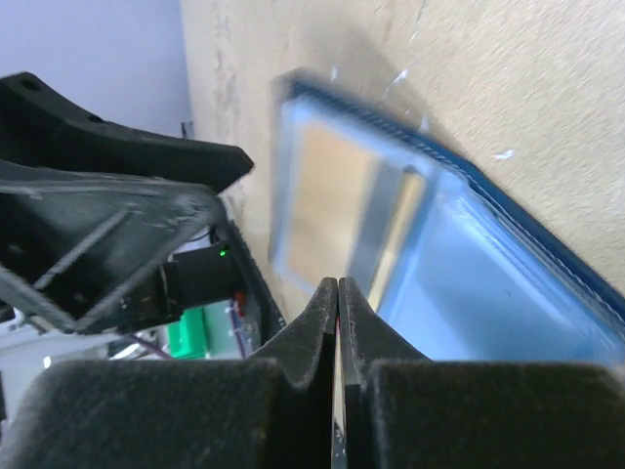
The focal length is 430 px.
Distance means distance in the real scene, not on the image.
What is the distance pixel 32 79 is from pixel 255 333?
285 millimetres

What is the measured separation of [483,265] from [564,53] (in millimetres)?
61

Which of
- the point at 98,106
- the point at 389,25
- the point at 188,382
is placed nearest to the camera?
the point at 188,382

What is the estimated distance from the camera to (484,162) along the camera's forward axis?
12.4 centimetres

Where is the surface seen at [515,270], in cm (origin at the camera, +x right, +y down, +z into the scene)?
(5.7, 1.0, 11.6)

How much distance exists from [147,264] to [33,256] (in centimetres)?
4.6

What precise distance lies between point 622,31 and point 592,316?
0.207 feet

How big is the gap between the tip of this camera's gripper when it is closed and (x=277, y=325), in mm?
249

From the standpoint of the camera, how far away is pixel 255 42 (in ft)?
0.97

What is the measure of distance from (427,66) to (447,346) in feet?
0.32

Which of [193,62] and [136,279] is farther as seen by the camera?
[193,62]

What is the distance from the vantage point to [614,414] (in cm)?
3.0

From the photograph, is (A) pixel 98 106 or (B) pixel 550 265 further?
(A) pixel 98 106

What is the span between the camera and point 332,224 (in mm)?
186

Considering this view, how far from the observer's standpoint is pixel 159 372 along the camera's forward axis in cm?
3.4

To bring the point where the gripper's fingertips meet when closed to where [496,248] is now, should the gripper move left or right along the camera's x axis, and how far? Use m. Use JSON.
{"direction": "right", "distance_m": 0.045}

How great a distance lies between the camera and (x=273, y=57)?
0.881 feet

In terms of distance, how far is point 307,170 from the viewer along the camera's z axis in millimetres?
177

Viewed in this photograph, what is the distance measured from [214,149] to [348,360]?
148 mm

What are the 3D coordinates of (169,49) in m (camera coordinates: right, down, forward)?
(-0.192, -0.250, 0.588)

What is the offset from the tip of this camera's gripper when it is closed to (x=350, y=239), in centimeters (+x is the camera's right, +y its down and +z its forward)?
(0.7, -1.5, 3.2)

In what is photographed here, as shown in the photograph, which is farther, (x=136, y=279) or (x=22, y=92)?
(x=22, y=92)

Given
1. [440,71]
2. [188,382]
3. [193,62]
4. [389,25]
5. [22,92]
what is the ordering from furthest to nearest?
[193,62]
[22,92]
[389,25]
[440,71]
[188,382]

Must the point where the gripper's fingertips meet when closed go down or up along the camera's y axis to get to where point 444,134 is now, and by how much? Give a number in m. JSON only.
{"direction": "up", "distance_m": 0.051}

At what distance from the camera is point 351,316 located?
0.10m

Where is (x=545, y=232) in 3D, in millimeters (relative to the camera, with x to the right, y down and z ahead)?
(62, -1, 108)

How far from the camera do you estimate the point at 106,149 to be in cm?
20.7
